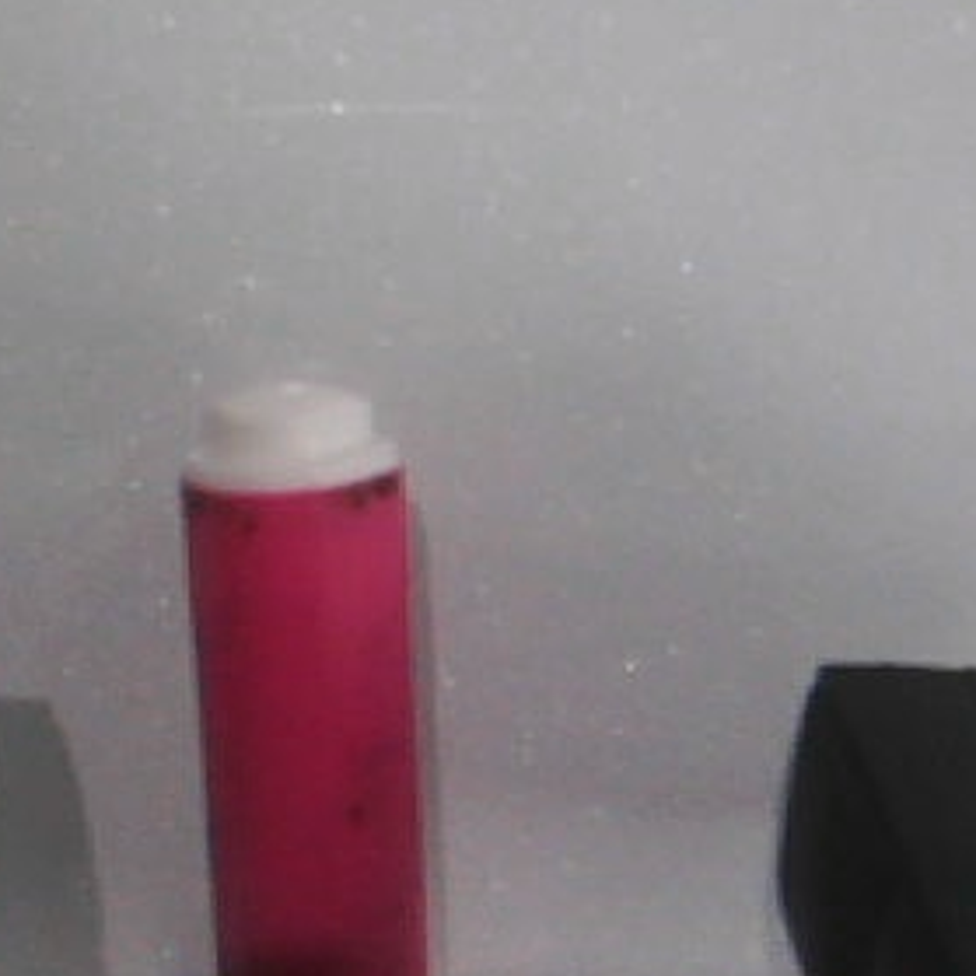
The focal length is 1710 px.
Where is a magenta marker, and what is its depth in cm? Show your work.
Location: (295, 491)
Edges: (211, 847), (421, 836)
Size in pixels = sqrt((421 - 211)^2 + (847 - 836)^2) = 210 px
Physical size: about 1.5 cm
Depth = focal length * physical size / size in pixels = 1710 * 1.5 / 210 = 12.2 cm
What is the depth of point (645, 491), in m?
0.129
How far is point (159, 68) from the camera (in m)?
0.127
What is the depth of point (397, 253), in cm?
12.8
